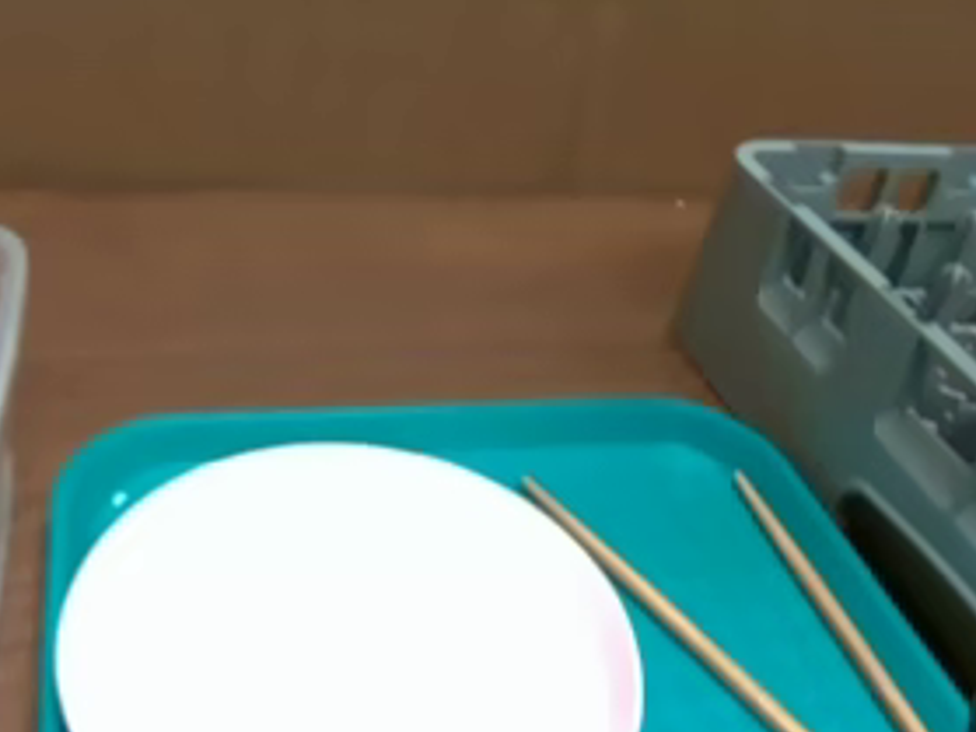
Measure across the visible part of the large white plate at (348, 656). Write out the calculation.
Actual span: about 18.4 cm
Edges: (57, 679), (638, 679)
Apparent span = 638 - 57 = 581 px
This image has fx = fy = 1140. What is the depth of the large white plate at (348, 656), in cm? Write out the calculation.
Depth = focal length * actual span / apparent span = 1140 * 18.4 / 581 = 36.1 cm
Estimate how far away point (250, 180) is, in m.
0.667
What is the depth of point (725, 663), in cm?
40.0
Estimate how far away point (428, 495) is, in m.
0.439
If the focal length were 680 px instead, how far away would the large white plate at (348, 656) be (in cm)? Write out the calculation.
Depth = focal length * actual span / apparent span = 680 * 18.4 / 581 = 21.5 cm
